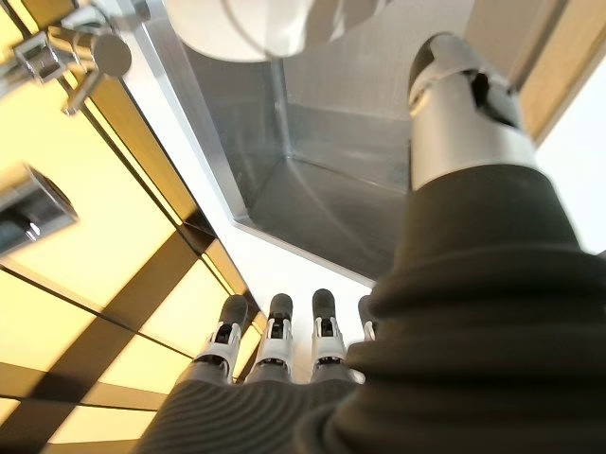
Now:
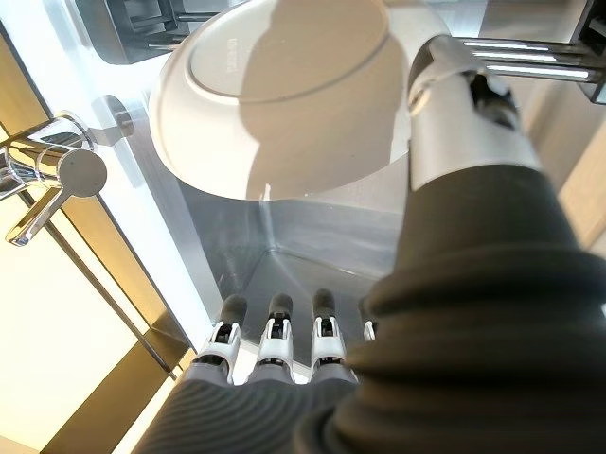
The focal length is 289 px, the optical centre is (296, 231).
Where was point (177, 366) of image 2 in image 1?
[205, 254]
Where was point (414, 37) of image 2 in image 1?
out of view
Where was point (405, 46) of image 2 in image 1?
out of view
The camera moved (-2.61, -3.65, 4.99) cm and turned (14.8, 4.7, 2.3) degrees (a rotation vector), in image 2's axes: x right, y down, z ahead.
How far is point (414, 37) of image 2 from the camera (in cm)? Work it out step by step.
In image 1: out of view, so can't triangulate
Estimated depth ≈ 13.7 cm
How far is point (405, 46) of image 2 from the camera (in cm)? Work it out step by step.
In image 1: out of view, so can't triangulate
Estimated depth ≈ 13.4 cm
